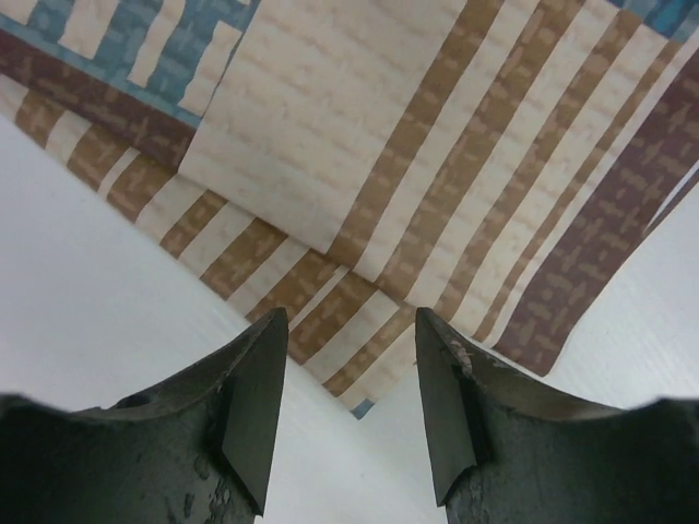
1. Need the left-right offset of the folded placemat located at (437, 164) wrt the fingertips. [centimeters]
Right: 3.4 cm.
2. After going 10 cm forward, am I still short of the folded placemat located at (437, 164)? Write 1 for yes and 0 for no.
0
